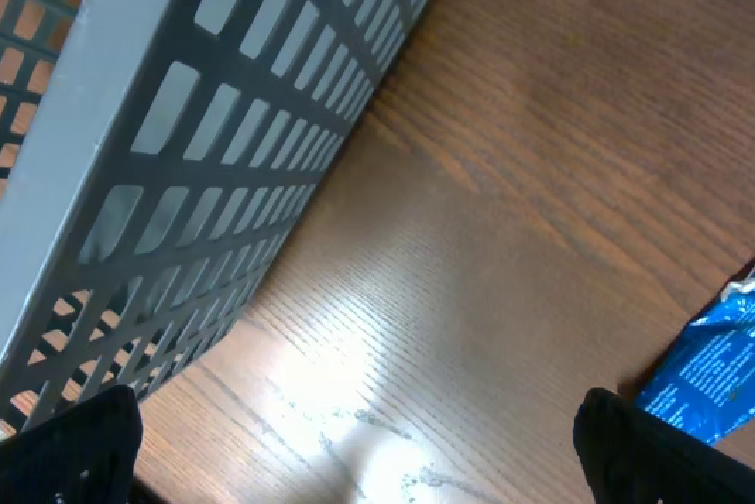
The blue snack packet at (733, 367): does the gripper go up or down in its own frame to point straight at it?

down

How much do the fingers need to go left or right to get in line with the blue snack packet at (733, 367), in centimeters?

22.9 cm to the right

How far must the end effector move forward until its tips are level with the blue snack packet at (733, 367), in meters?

0.145 m

